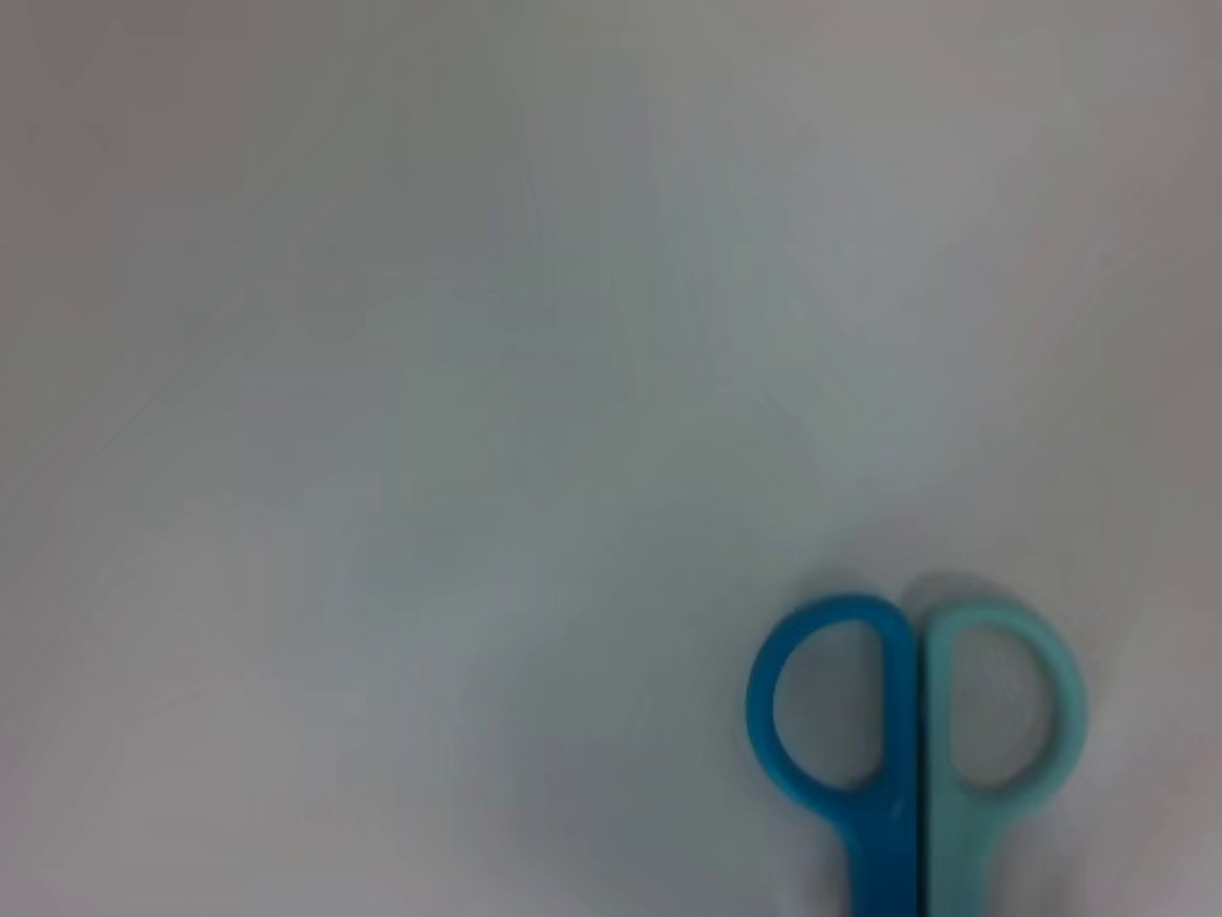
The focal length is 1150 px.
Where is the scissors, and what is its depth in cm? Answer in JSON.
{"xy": [919, 830], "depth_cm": 18.7}
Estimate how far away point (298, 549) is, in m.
0.194
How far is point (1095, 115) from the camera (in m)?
0.196
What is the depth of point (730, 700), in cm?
19.0
